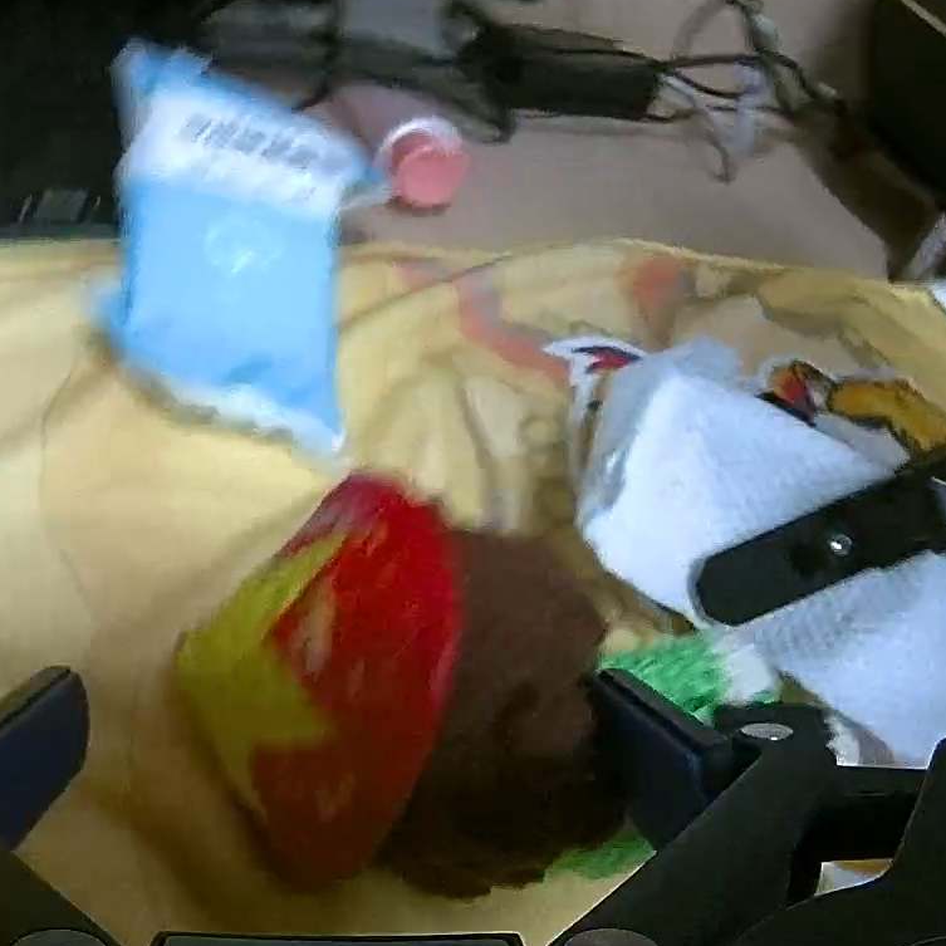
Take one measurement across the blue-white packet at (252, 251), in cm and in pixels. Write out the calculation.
Actual size ≈ 5.7 cm
Opposite edges: (123, 237), (335, 260)
Apparent size = √((335 - 123)² + (260 - 237)²) = 213 px
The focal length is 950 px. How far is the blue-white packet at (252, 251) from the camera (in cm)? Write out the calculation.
Depth = focal length · actual size / apparent size = 950 · 5.7 / 213 = 25.4 cm
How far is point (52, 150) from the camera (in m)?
0.287
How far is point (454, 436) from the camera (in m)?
0.280
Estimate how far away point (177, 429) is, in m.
0.255
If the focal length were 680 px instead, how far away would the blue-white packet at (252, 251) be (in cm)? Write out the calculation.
Depth = focal length · actual size / apparent size = 680 · 5.7 / 213 = 18.2 cm
